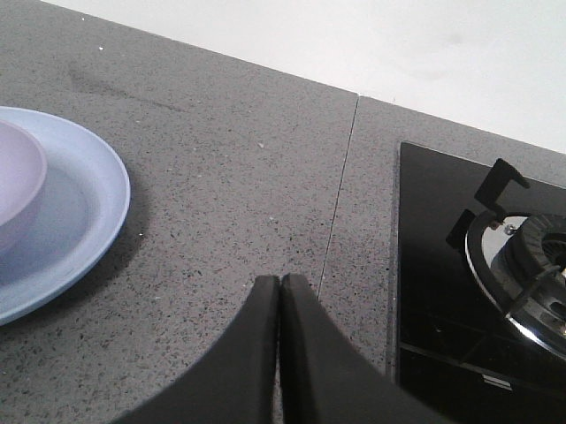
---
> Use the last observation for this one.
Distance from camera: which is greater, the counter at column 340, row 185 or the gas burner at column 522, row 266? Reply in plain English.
the counter
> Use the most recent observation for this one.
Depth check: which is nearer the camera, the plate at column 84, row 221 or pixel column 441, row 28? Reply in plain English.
the plate at column 84, row 221
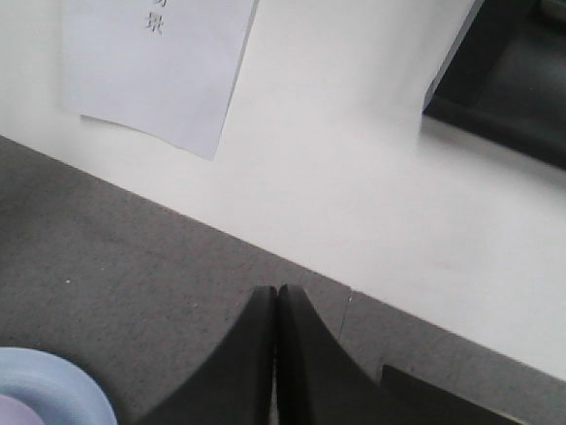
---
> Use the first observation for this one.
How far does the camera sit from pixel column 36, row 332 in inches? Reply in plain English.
10.4 inches from the camera.
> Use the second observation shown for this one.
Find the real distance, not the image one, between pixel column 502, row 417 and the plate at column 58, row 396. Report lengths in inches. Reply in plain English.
Somewhere around 19.7 inches.
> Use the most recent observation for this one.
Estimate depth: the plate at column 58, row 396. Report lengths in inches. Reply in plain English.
18.0 inches or so.
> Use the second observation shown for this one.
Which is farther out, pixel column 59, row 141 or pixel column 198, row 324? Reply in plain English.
Pixel column 59, row 141 is the more distant one.
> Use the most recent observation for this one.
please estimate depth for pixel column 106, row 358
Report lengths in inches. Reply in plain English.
About 20.2 inches.
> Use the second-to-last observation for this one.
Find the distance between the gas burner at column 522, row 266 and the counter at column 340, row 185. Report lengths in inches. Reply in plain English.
Around 6.8 inches, point to point.
